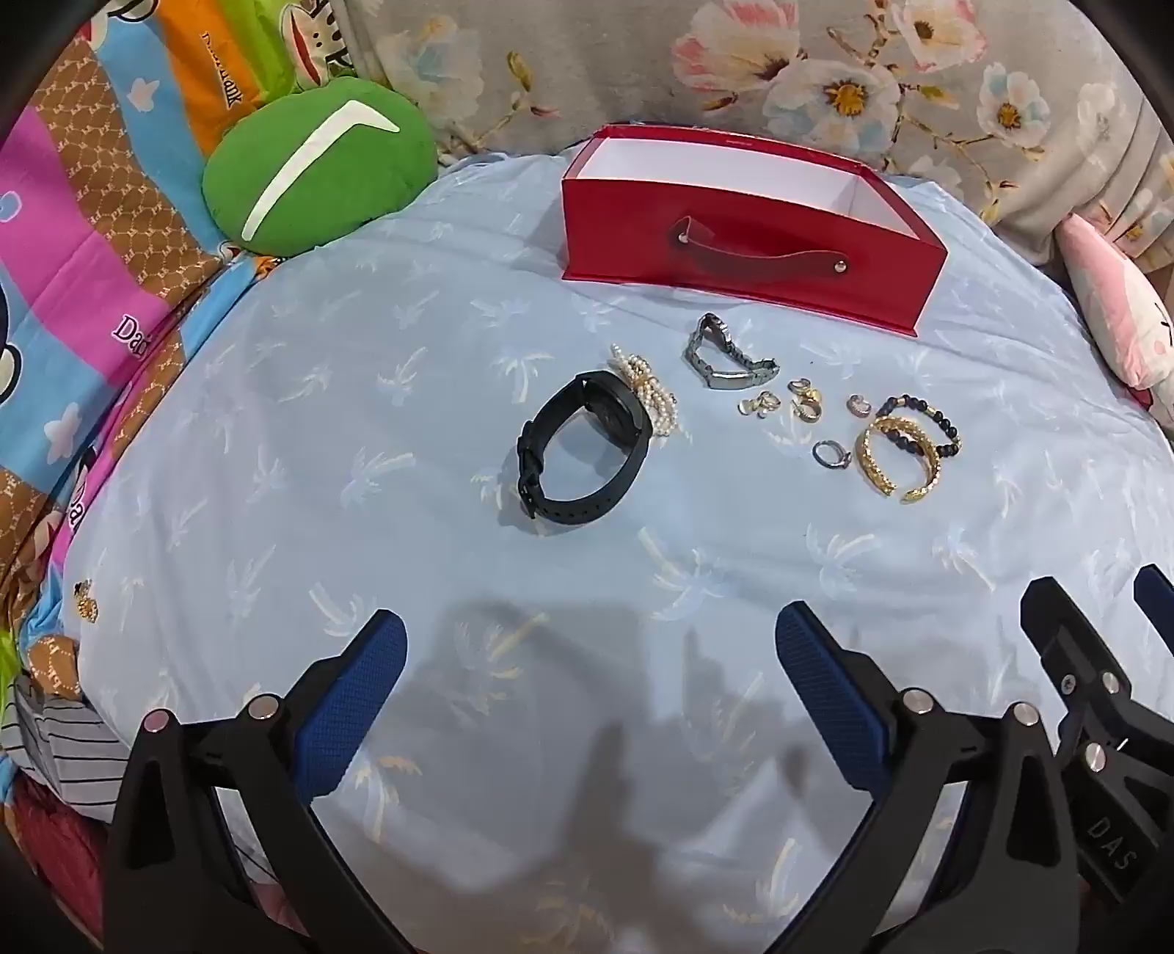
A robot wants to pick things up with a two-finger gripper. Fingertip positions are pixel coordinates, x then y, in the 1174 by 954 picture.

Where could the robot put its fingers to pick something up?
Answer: [[501, 469], [671, 451]]

